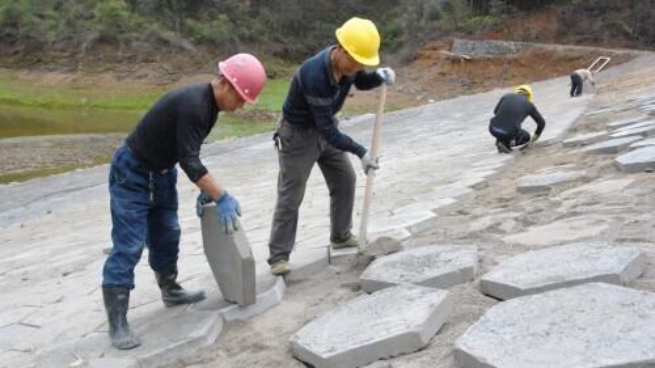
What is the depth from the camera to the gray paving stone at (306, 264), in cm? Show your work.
Edges: (284, 276), (327, 264)
Actual size across the line of sight ≈ 28.0 cm
Size in the image = sqrt((327 - 284)^2 + (276 - 264)^2) = 45 px
Focal length ≈ 750 px
Depth = focal length * actual size / size in the image = 750 * 28.0 / 45 = 466.7 cm
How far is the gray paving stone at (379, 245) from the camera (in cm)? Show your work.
Edges: (362, 251), (401, 241)
Actual size across the line of sight ≈ 24.6 cm
Size in the image = sqrt((401 - 362)^2 + (251 - 241)^2) = 40 px
Depth = focal length * actual size / size in the image = 750 * 24.6 / 40 = 461.2 cm
